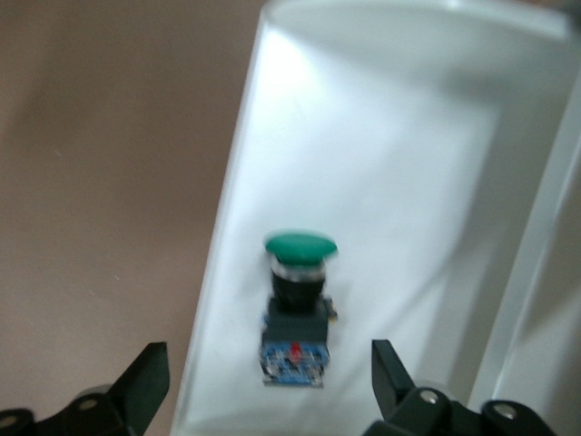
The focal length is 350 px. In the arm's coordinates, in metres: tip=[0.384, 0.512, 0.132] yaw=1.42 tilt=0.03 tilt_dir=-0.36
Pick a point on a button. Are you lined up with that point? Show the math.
Button: pixel (298, 305)
Going straight down, the gripper lands at: (277, 281)
Gap right in the image ≈ 0.015 m
Gap up in the image ≈ -0.018 m
Image right, in the arm's axes = (cos(yaw), sin(yaw)) = (cos(1.42), sin(1.42)) = (0.150, 0.989)
Image up, in the arm's axes = (-sin(yaw), cos(yaw)) = (-0.989, 0.150)
Move = gap right × image right + gap up × image up = 0.015 × (0.150, 0.989) + (-0.018) × (-0.989, 0.150) = (0.020, 0.012) m
Target = tip + move = (0.384, 0.512) + (0.020, 0.012) = (0.404, 0.524) m
Distance to move = √(0.020² + 0.012²) = 0.023 m
Lined up (within 0.02 m)? 0.023 ≥ 0.02, so no
